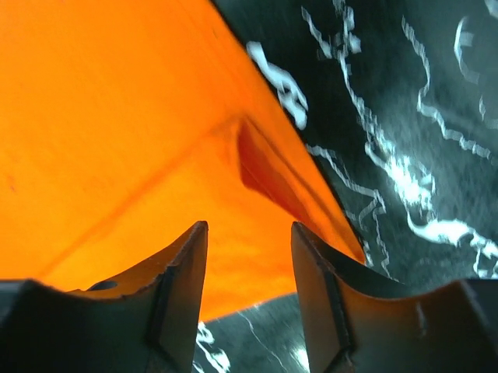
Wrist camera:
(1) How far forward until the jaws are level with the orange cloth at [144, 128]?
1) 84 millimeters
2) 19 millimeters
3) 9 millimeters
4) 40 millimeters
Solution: 1
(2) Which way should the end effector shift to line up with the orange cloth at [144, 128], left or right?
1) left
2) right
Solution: 1
